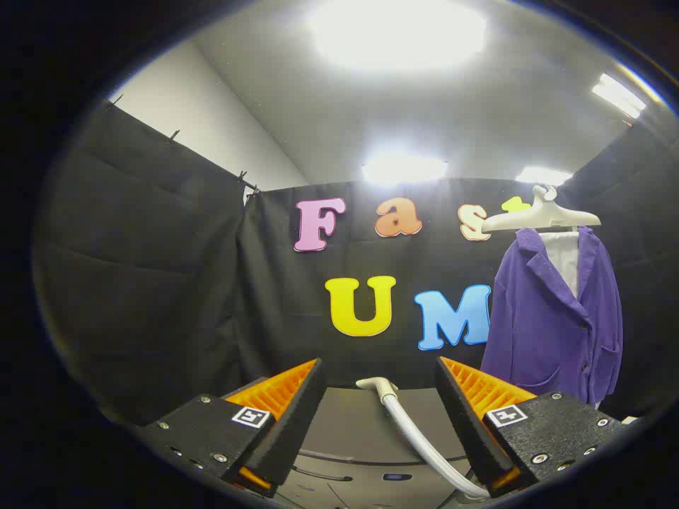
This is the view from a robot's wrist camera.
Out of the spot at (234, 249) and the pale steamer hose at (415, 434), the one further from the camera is the spot at (234, 249).
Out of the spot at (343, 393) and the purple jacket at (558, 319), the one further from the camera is the spot at (343, 393).
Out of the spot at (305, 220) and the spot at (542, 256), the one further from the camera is the spot at (305, 220).
